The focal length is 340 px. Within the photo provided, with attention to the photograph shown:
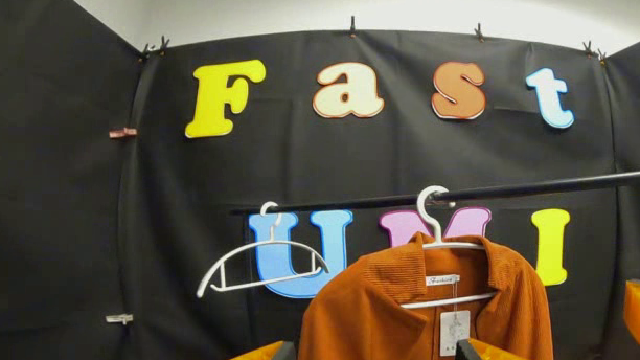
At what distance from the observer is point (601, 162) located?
0.906 m

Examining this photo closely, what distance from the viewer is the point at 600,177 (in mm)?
305

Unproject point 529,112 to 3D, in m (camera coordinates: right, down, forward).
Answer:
(0.740, -0.286, 1.005)

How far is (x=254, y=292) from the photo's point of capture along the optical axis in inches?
39.35

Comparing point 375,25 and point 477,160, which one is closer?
point 477,160

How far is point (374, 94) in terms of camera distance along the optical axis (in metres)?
1.105

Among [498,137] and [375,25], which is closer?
[498,137]

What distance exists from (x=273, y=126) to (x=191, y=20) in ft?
3.395

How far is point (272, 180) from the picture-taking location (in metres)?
1.087

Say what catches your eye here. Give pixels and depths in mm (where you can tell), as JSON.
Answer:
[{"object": "black rail", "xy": [545, 187], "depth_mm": 357}, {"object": "empty white hanger", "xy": [261, 264]}]

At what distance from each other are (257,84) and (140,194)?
61.6 cm

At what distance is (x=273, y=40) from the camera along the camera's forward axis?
3.891 ft

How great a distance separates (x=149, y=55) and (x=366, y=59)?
933 millimetres

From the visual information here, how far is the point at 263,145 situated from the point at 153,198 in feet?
1.496

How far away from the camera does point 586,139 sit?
938 millimetres

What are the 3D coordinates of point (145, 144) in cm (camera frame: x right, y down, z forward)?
(-66.5, -15.1, 114.1)

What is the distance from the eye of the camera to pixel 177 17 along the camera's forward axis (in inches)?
61.10
